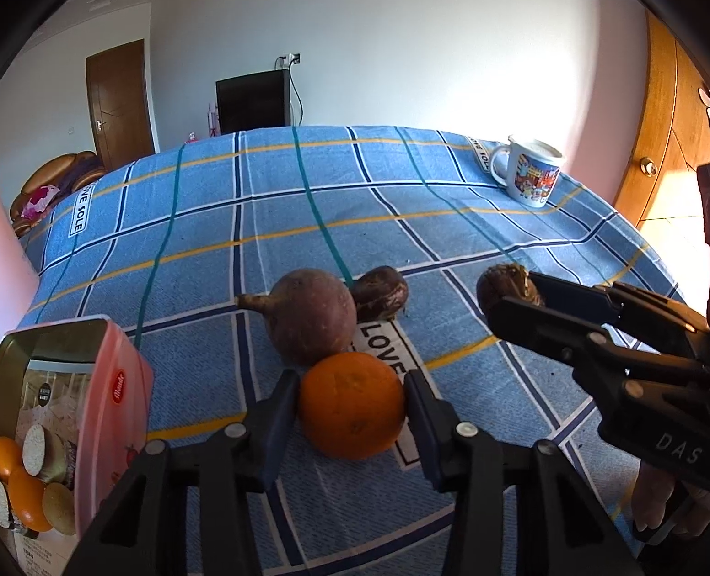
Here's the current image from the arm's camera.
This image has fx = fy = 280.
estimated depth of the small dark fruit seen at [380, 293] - 158 millimetres.
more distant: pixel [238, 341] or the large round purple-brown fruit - Pixel [238, 341].
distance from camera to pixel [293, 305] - 122 millimetres.
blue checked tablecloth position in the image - [268, 213]
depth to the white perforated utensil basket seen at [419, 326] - Not in frame.
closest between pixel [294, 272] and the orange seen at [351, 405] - The orange seen at [351, 405].
